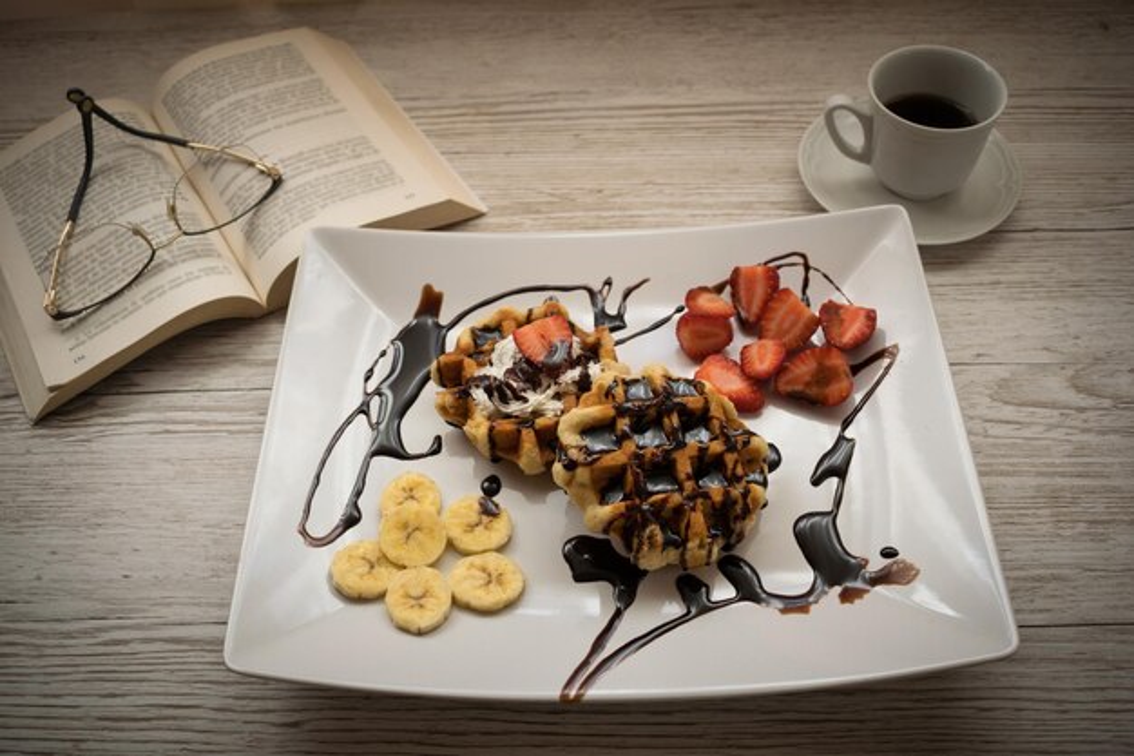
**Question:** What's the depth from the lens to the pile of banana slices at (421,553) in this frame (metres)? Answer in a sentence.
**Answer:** The distance between the lens and the pile of banana slices at (421,553) is 0.625 m.

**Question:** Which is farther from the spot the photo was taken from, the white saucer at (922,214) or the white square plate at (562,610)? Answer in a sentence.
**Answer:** Comparing how far the white saucer at (922,214) and the white square plate at (562,610) are from the camera, the farther is the white saucer.

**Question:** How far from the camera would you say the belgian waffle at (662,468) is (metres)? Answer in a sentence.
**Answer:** The distance between the lens and the belgian waffle at (662,468) is 0.624 m.

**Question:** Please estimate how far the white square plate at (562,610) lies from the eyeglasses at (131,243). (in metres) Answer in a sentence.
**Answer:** The white square plate at (562,610) and the eyeglasses at (131,243) are 0.301 m apart.

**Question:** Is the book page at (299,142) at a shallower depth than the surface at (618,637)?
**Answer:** no

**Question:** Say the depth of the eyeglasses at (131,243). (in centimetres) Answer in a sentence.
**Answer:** From the viewpoint of this photo, the eyeglasses at (131,243) is 75.7 cm away.

